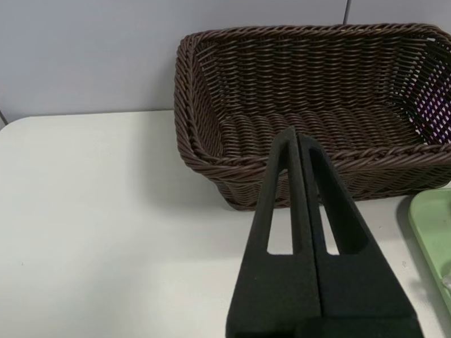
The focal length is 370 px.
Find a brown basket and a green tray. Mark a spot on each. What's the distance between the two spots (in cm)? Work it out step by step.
Brown basket: at (382, 89), depth ≈ 45.2 cm
Green tray: at (445, 233), depth ≈ 34.1 cm
Gap in the image plane ≈ 15.7 cm
Depth gap = 45.2 − 34.1 = 11.1 cm
Straight-line distance = √(gap in the image plane² + depth gap²) = √(15.7² + 11.1²) = 19.2 cm
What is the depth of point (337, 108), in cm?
45.2
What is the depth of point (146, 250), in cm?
32.2
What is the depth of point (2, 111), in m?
0.433
